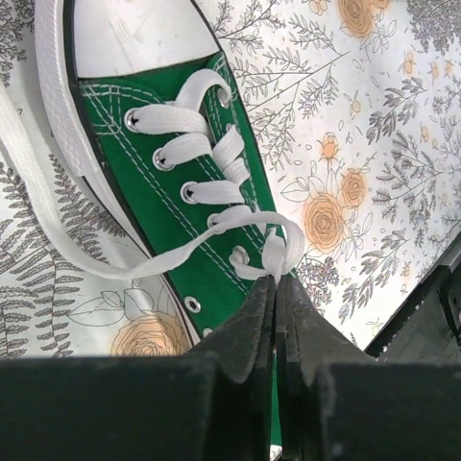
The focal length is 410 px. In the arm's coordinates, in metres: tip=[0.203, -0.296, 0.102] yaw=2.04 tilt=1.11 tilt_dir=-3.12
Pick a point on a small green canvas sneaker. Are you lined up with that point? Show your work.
Small green canvas sneaker: at (148, 117)
Spot straight below the gripper: (220, 282)
Gap right in the image ≈ -0.035 m
Gap up in the image ≈ 0.065 m
Image right, in the arm's axes = (cos(yaw), sin(yaw)) = (cos(2.04), sin(2.04)) = (-0.452, 0.892)
Image up, in the arm's axes = (-sin(yaw), cos(yaw)) = (-0.892, -0.452)
Move = gap right · image right + gap up · image up = -0.035 · (-0.452, 0.892) + 0.065 · (-0.892, -0.452) = (-0.042, -0.061) m
Goal = tip + move = (0.203, -0.296) + (-0.042, -0.061) = (0.161, -0.357) m
Length of the move = √((-0.042)² + (-0.061)²) = 0.074 m
Lined up (within 0.02 m)? 0.074 ≥ 0.02, so no
